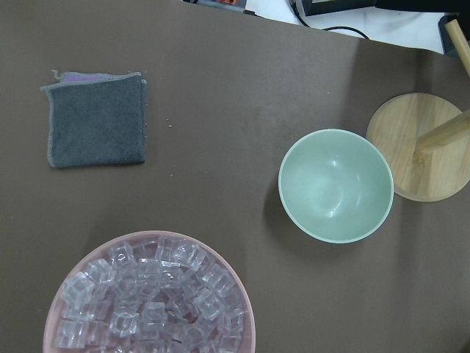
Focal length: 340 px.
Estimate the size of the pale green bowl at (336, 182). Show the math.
Real size ≈ 13.4 cm
Edges: (278, 186), (393, 186)
Size in pixels = 393 − 278 = 115 px
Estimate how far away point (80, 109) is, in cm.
45.4
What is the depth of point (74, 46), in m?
0.481
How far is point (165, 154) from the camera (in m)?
0.454
